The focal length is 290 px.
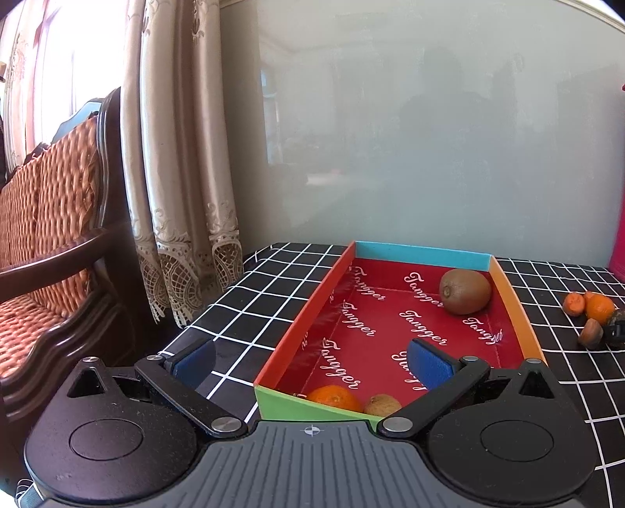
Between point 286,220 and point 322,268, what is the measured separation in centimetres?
19.4

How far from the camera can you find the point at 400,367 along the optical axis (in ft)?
0.730

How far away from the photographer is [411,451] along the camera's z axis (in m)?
0.051

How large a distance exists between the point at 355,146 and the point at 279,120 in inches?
6.09

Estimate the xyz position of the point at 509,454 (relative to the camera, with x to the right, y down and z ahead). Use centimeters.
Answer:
(4.2, 3.9, 4.2)

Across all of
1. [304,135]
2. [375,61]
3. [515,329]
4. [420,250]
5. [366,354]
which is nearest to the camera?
[515,329]

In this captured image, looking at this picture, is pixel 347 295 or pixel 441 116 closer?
pixel 347 295

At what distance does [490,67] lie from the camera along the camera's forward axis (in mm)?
337

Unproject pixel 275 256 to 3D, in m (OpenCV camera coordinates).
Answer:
(-0.060, -0.022, 0.470)

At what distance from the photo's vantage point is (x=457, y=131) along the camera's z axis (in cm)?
40.9

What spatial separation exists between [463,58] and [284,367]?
1.741 feet

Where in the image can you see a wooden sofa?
[50,250]

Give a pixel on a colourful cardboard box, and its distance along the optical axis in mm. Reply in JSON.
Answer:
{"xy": [297, 324], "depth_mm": 193}

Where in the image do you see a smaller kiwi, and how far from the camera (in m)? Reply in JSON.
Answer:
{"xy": [382, 404], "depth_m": 0.163}

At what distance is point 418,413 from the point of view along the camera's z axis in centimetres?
6.4

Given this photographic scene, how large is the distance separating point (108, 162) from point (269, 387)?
609 millimetres

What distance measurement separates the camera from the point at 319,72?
0.440 m

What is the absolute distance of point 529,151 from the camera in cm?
37.1

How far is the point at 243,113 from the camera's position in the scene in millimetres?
512

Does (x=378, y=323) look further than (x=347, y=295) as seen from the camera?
No
